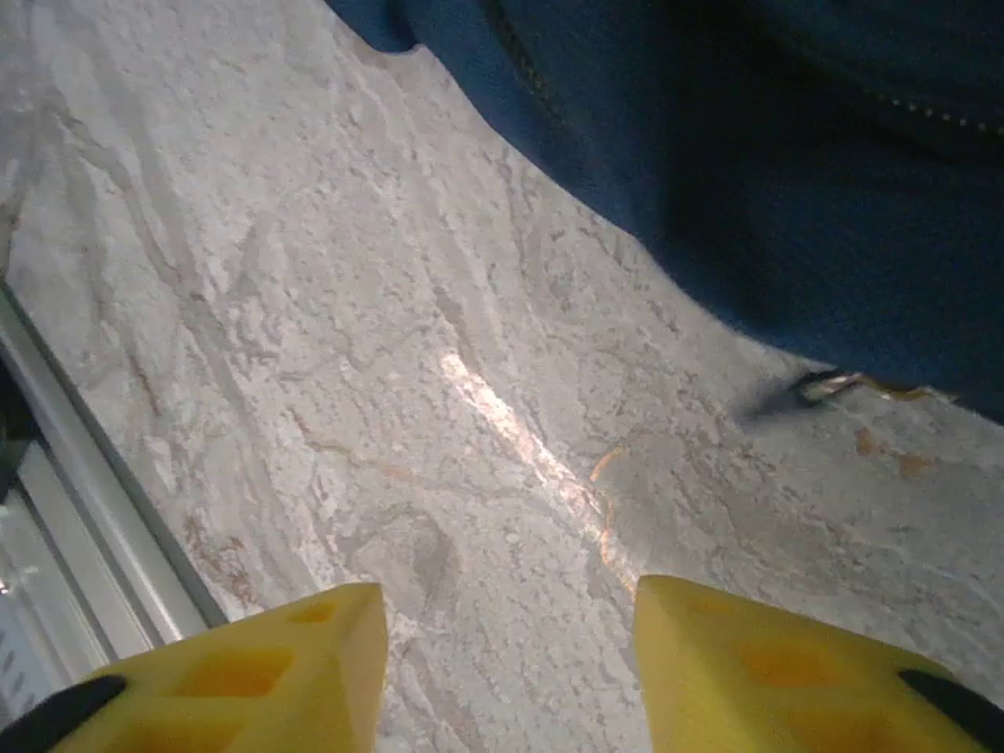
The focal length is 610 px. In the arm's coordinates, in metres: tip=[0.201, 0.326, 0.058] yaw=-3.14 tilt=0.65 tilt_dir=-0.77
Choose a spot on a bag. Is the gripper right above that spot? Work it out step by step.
Bag: at (800, 152)
Going straight down, the gripper lands at: (607, 540)
Gap right in the image ≈ 0.039 m
Gap up in the image ≈ 0.073 m
Image right, in the arm's axes = (cos(yaw), sin(yaw)) = (cos(-3.14), sin(-3.14)) = (-1.000, -0.002)
Image up, in the arm's axes = (-sin(yaw), cos(yaw)) = (0.002, -1.000)
Move = gap right × image right + gap up × image up = 0.039 × (-1.000, -0.002) + 0.073 × (0.002, -1.000) = (-0.039, -0.073) m
Target = tip + move = (0.201, 0.326) + (-0.039, -0.073) = (0.162, 0.253) m
Distance to move = √((-0.039)² + (-0.073)²) = 0.083 m
Lined up (within 0.02 m)? 0.083 ≥ 0.02, so no
